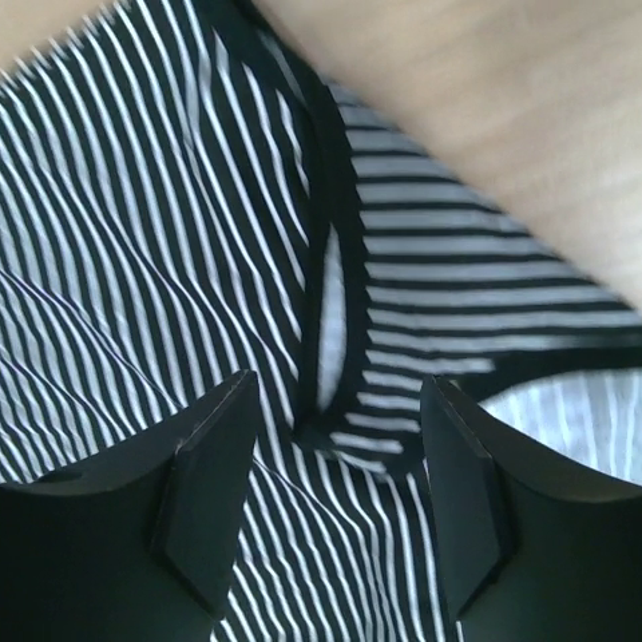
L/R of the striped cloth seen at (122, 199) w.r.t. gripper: left
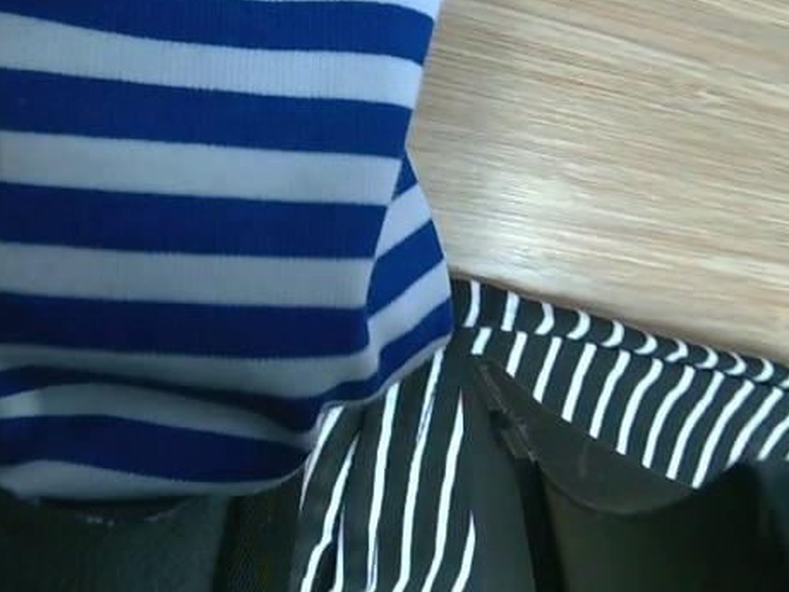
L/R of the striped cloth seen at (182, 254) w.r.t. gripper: left
